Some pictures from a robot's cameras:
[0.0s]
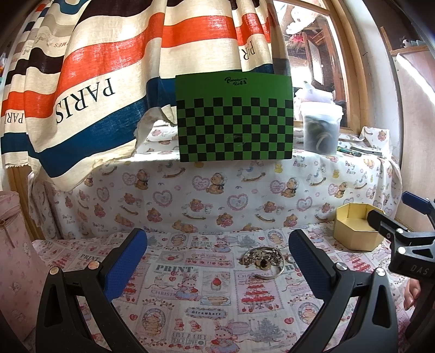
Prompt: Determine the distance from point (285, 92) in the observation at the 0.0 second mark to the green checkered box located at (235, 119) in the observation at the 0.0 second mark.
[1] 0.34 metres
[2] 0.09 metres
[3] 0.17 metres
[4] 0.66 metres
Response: 2

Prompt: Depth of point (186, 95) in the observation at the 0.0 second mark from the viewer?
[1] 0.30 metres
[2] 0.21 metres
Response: 2

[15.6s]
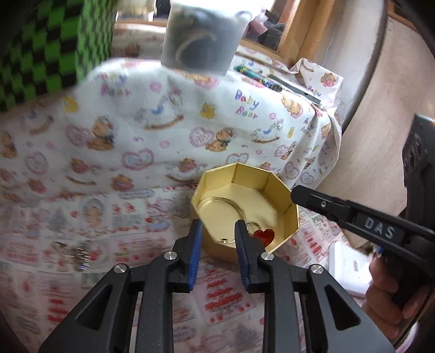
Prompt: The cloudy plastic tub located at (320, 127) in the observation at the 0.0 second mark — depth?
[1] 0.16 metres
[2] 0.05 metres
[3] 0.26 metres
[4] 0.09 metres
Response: 3

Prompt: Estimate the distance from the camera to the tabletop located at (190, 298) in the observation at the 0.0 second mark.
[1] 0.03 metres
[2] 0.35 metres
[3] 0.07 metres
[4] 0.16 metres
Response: 4

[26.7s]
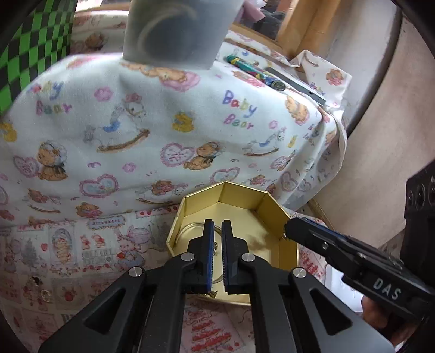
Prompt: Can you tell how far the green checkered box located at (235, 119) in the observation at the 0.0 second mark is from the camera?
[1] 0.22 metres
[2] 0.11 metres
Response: 1

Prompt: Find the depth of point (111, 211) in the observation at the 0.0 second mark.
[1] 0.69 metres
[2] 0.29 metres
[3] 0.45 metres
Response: 2

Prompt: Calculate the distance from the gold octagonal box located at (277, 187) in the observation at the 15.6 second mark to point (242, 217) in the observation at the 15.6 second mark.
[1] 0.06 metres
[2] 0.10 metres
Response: 1

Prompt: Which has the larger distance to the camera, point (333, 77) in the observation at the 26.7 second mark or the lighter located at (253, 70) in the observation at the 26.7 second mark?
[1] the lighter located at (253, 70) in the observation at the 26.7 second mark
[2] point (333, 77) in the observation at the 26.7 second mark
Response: 2

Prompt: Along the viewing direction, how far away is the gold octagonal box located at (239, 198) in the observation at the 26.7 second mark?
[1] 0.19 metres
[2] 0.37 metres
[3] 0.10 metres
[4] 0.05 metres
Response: 1

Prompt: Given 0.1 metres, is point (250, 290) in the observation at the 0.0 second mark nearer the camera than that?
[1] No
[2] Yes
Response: 1

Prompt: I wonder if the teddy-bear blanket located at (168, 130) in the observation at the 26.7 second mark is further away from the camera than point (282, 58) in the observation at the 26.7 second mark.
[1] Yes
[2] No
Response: 2

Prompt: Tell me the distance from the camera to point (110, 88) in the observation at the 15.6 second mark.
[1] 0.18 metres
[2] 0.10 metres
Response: 2

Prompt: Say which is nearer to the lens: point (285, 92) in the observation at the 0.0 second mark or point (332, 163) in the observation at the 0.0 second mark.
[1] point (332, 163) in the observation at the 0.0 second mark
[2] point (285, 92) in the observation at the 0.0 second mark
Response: 2

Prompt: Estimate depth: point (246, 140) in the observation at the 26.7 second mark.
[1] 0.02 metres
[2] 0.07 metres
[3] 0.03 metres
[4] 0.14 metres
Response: 4

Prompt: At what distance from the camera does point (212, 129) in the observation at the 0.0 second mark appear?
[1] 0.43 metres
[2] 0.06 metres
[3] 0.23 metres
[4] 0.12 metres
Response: 3

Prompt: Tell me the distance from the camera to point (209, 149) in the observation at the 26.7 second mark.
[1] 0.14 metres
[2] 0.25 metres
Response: 1

